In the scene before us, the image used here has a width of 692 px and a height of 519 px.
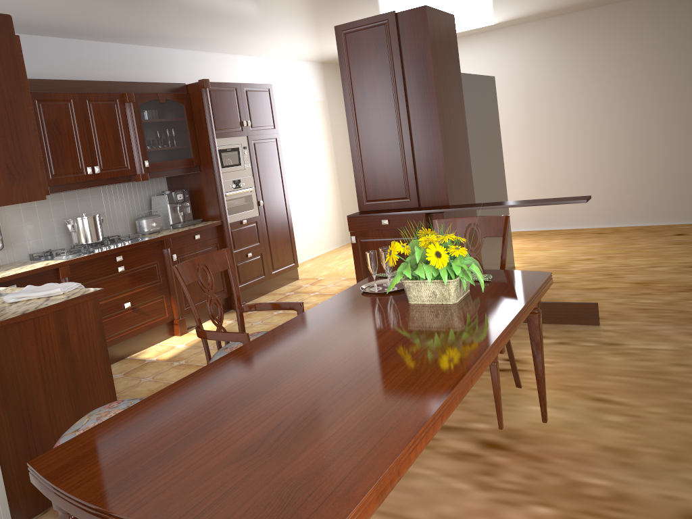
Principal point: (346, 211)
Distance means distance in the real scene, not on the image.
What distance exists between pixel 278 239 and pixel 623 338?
3.41 m

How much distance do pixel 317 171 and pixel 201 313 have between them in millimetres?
3123

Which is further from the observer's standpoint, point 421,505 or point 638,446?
point 638,446

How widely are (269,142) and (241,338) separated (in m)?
3.94

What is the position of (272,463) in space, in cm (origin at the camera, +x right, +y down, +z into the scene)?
(-14, 46, 109)

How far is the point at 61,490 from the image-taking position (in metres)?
1.10

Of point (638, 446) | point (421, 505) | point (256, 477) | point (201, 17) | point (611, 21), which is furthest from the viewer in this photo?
point (611, 21)

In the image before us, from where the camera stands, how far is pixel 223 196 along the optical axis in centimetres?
521

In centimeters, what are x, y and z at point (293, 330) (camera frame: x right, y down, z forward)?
(-17, 38, 189)

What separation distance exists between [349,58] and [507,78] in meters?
3.39

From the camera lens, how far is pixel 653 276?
15.2 ft

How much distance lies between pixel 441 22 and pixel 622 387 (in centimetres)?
273

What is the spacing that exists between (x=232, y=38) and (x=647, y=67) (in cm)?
438

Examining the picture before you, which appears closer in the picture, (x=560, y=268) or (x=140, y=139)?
(x=140, y=139)

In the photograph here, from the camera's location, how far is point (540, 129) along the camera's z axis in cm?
708

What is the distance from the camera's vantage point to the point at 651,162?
655cm

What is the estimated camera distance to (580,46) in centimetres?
672

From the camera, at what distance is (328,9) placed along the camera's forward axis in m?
4.95

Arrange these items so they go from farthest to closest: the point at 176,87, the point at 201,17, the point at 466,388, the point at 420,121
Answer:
the point at 176,87
the point at 201,17
the point at 420,121
the point at 466,388

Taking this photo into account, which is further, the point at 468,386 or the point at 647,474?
the point at 647,474

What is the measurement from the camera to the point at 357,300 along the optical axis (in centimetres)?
216

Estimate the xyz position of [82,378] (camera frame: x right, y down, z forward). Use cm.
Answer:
(-117, 74, 264)

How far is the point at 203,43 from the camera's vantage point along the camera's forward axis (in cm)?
564
